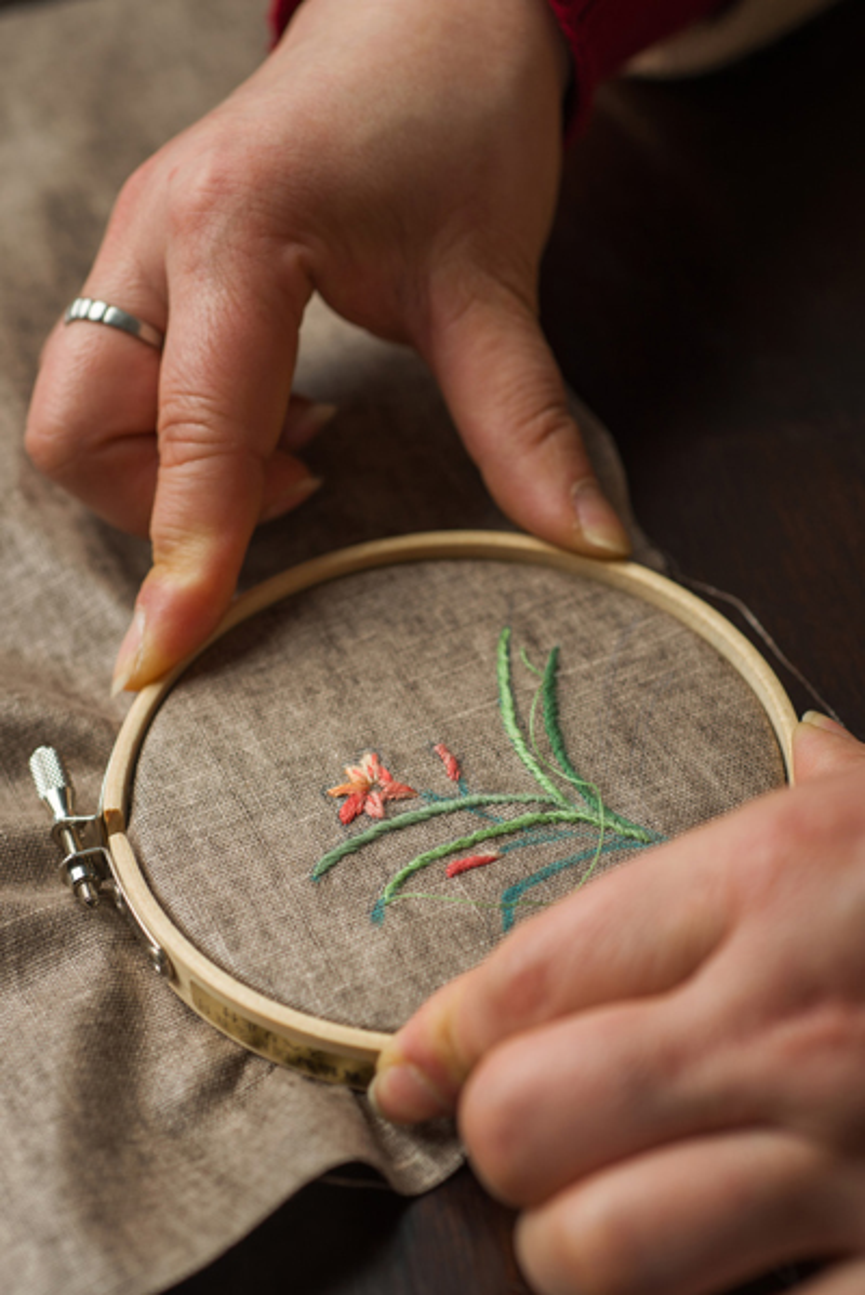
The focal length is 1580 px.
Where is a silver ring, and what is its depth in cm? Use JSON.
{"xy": [113, 321], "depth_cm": 32.9}
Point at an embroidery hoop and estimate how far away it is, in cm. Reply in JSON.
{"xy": [251, 1006], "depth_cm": 25.3}
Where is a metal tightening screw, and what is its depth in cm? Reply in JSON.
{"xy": [65, 822], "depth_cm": 27.7}
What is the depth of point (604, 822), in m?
0.27
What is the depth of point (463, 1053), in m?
0.23
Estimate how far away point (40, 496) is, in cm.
34.7
